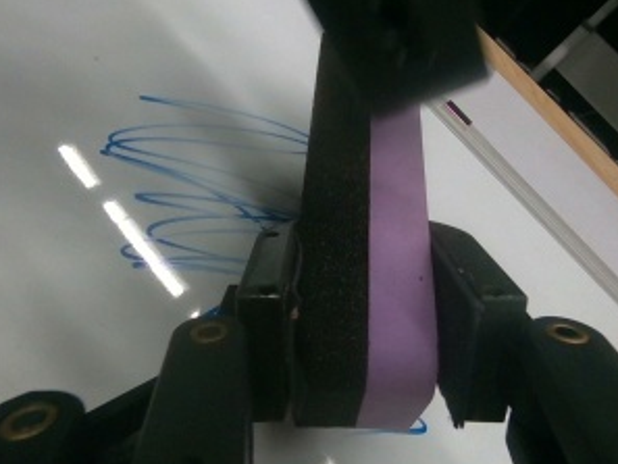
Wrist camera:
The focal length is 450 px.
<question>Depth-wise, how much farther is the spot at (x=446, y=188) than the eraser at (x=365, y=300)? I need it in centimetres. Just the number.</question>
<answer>13.9</answer>
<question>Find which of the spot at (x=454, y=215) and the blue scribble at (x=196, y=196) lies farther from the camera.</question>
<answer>spot at (x=454, y=215)</answer>
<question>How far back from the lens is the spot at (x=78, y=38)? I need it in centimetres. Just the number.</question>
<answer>16.8</answer>
